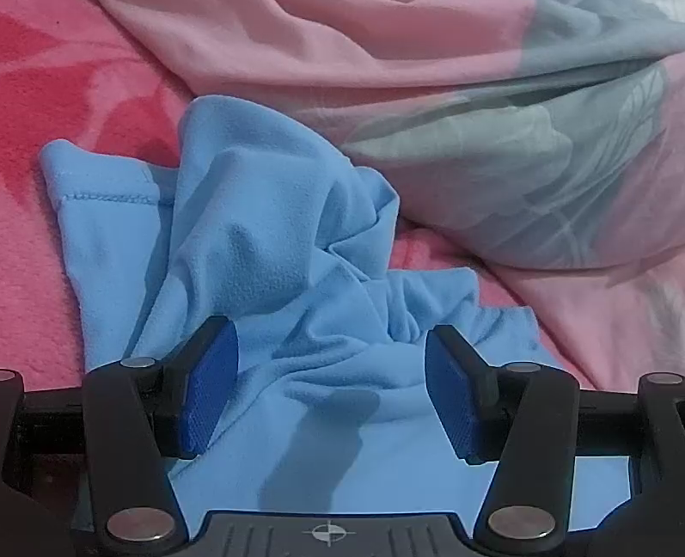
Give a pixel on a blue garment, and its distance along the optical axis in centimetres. (x=296, y=274), 17.3 cm
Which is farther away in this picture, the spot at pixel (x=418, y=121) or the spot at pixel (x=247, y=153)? spot at pixel (x=418, y=121)
